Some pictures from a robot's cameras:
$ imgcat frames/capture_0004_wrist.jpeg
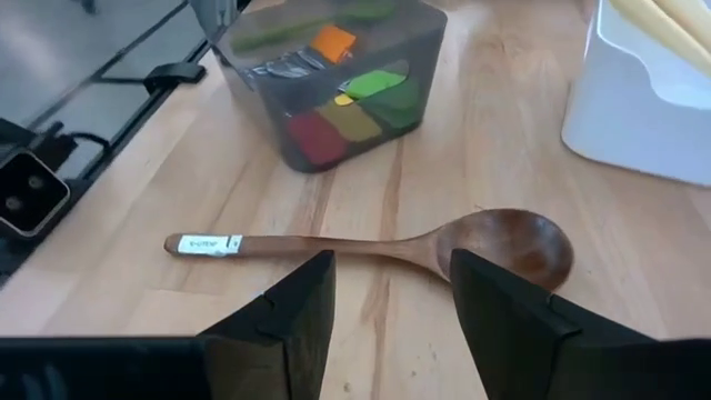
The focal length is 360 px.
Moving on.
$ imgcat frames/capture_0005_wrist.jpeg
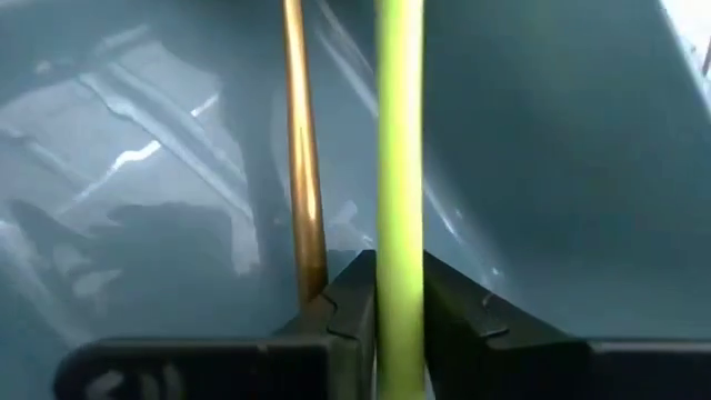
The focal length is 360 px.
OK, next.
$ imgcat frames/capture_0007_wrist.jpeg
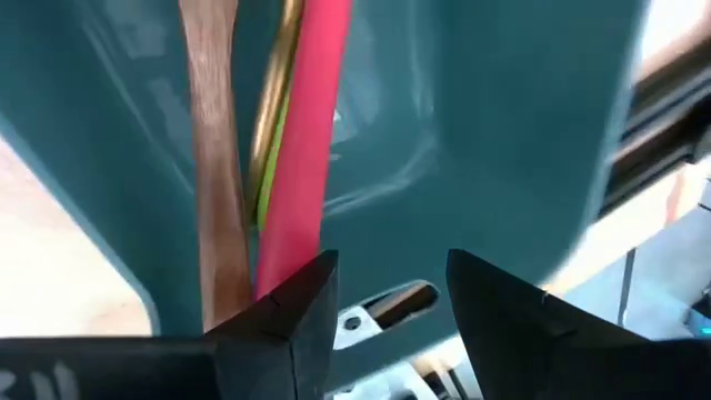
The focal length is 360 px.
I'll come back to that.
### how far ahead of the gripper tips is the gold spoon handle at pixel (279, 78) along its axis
1.9 cm.

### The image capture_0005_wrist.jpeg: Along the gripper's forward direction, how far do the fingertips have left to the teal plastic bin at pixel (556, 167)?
2.3 cm.

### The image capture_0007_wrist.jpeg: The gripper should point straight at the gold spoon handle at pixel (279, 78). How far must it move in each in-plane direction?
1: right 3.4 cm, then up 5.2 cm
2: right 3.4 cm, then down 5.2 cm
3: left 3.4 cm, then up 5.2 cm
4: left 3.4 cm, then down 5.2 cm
3

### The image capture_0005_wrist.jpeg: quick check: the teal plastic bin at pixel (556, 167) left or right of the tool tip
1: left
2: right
2

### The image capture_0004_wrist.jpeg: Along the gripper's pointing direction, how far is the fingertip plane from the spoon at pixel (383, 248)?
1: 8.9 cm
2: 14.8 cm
1

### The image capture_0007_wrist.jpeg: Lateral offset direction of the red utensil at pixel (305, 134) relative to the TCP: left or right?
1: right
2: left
2

